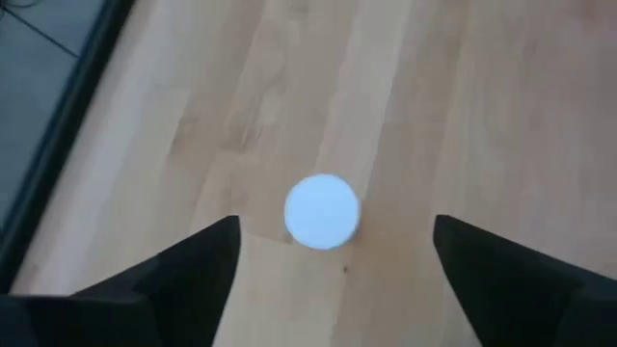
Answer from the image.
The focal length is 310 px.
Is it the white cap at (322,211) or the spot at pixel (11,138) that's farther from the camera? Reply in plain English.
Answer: The spot at pixel (11,138) is the more distant one.
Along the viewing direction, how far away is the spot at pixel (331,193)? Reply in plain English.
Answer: It's 184 mm away.
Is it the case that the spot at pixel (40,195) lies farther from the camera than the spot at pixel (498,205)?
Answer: yes
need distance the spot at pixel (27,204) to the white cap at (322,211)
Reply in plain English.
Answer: approx 297 mm
